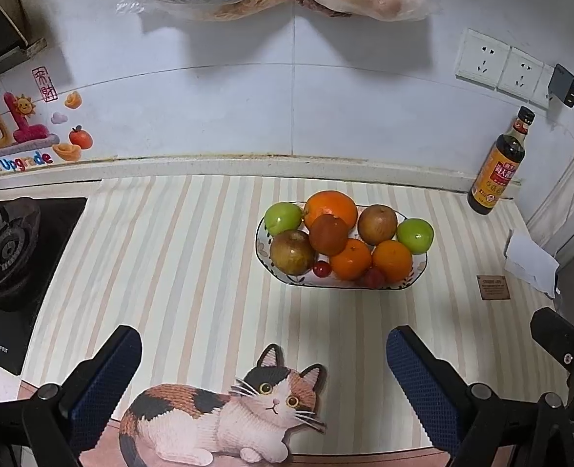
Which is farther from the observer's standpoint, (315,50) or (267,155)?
(267,155)

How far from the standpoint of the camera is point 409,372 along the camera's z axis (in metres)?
0.089

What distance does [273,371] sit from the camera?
14.16 inches

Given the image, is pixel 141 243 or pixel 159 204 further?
pixel 159 204

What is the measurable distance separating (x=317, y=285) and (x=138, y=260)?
295 millimetres

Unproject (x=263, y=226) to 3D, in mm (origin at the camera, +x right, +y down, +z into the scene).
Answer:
(-36, -10, 470)

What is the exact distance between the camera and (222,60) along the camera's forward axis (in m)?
0.385

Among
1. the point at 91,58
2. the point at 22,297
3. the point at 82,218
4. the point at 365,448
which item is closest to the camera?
the point at 365,448

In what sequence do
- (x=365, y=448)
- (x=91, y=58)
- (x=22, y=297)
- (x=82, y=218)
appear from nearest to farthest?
(x=365, y=448) < (x=91, y=58) < (x=22, y=297) < (x=82, y=218)

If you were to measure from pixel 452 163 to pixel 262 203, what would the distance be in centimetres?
39.0

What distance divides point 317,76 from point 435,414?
0.447m

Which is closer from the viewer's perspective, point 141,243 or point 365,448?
point 365,448

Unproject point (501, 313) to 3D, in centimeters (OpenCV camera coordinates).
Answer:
(37.2, 13.3, 40.4)

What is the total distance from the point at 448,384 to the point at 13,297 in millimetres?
654

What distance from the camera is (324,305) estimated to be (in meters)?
0.419

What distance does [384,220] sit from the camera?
0.430 metres

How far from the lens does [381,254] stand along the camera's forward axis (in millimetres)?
410

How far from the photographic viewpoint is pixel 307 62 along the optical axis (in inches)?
15.30

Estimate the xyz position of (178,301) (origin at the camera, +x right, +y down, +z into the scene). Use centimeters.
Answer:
(-15.9, 10.1, 41.4)

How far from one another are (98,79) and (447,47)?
1.859 feet

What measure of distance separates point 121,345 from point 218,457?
0.312 meters

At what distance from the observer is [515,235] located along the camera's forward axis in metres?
0.468

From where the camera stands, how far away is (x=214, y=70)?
40.0 centimetres
